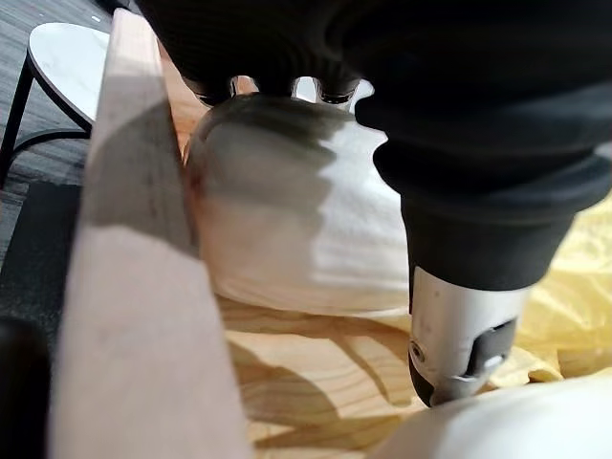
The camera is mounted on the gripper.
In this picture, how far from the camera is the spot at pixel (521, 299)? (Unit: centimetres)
Its depth is about 7.3 centimetres.
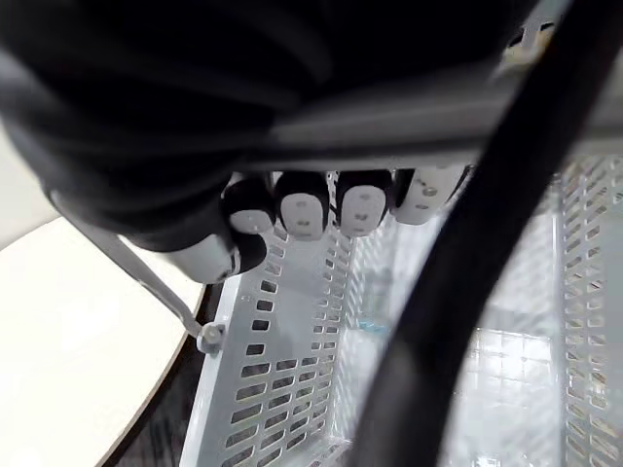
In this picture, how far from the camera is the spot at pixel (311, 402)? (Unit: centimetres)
Its depth is about 29.6 centimetres.
